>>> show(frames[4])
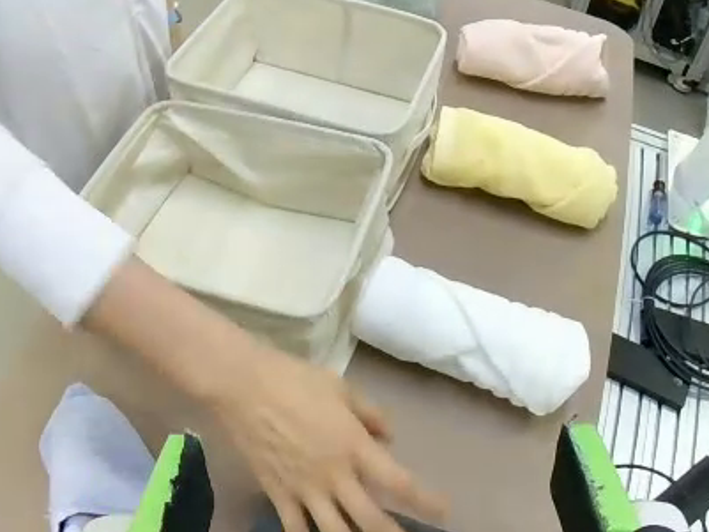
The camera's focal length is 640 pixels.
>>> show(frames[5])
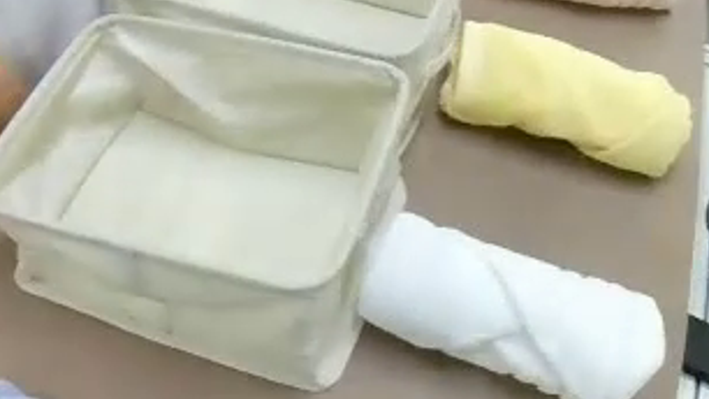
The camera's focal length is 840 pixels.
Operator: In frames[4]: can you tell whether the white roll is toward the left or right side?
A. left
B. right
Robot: B
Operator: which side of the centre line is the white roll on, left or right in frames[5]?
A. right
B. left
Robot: A
